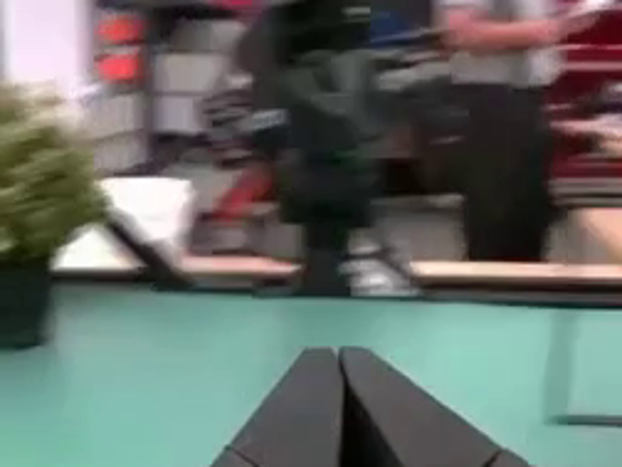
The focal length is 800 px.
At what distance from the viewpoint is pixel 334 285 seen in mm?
743

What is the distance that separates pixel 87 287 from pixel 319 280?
0.246 m

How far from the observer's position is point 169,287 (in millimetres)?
749

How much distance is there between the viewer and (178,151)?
2.912 metres

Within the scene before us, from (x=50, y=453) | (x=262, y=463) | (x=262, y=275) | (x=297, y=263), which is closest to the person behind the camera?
(x=262, y=463)

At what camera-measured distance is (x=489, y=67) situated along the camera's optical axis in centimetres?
241.2

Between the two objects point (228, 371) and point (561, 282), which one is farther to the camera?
point (561, 282)

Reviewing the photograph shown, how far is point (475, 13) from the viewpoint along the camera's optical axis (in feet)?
7.718

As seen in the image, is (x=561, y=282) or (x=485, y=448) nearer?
(x=485, y=448)

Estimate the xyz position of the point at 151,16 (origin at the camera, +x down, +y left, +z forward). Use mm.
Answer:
(-727, 538, 2636)

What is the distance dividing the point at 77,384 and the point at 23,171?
165 mm

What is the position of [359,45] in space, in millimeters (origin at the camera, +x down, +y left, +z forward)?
(-136, -33, 581)

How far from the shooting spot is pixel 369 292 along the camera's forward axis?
77.1cm

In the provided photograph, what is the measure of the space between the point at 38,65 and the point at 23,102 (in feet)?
13.025

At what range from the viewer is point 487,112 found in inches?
96.57

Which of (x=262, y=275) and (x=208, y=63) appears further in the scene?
(x=208, y=63)

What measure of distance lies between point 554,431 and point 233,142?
0.979 ft

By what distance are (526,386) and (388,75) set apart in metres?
0.254

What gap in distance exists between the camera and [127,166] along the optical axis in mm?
2719

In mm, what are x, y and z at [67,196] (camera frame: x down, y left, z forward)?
(-28, 188, 599)

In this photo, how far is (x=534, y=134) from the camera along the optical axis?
8.089 ft

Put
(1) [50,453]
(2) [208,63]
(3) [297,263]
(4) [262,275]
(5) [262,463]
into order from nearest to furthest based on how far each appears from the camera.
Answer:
(5) [262,463], (1) [50,453], (3) [297,263], (4) [262,275], (2) [208,63]

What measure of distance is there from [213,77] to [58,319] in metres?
2.132
